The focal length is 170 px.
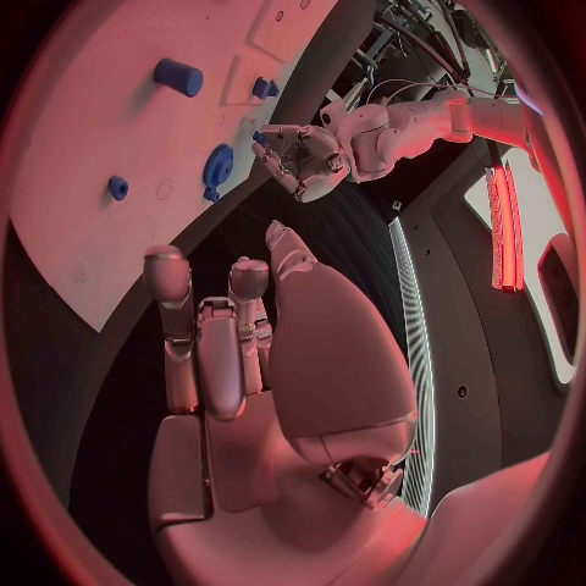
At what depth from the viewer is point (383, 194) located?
2476 mm

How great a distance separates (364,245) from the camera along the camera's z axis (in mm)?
1575

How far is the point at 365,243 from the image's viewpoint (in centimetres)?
162.7

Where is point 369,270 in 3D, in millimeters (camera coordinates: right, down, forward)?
(775, -168, 1458)

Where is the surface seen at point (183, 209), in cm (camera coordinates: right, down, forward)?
(-15.5, -9.8, 20.3)

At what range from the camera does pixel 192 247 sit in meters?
0.32

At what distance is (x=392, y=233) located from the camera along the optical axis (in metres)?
2.59

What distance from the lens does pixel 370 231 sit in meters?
1.89

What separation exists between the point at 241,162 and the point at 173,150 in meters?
0.19

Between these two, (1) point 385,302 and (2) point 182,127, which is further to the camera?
(1) point 385,302

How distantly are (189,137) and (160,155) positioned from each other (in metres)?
0.04

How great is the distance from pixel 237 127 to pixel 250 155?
10.9cm

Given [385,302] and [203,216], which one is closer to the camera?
[203,216]

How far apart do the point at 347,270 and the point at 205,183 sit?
113.4 centimetres

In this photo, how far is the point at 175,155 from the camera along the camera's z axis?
0.422 ft

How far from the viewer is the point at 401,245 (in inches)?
92.72

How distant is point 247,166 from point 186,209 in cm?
17.7

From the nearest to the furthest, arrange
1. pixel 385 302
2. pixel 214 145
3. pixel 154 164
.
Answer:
pixel 154 164, pixel 214 145, pixel 385 302

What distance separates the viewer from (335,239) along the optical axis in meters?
1.22

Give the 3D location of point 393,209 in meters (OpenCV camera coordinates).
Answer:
(1.983, -1.251, 2.572)

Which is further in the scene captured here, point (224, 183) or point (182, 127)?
point (224, 183)

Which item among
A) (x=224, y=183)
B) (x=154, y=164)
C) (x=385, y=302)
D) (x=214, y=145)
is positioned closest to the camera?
(x=154, y=164)

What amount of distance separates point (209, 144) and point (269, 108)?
14.5cm
